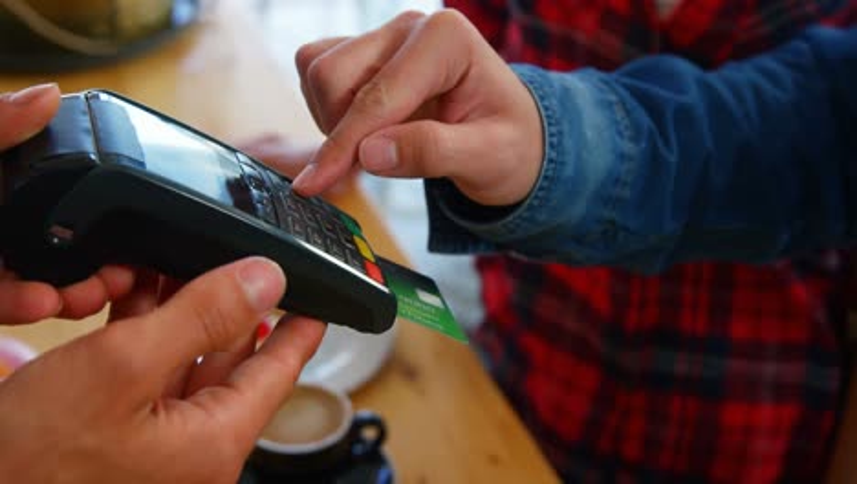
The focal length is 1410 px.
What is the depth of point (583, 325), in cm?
85.0
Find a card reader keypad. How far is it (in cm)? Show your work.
Pixel: (310, 220)
Endpoints: (242, 167), (383, 277)
Size in pixels = sqrt((383 - 242)^2 + (277 - 167)^2) = 179 px
Real size ≈ 7.3 cm
Depth = focal length * real size / size in pixels = 1410 * 7.3 / 179 = 57.5 cm
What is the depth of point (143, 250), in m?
0.530
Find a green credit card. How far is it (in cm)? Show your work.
Pixel: (420, 299)
Endpoints: (378, 259), (466, 341)
Size in pixels = sqrt((466 - 378)^2 + (341 - 259)^2) = 120 px
Real size ≈ 5.1 cm
Depth = focal length * real size / size in pixels = 1410 * 5.1 / 120 = 59.9 cm
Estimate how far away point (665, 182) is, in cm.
70.1
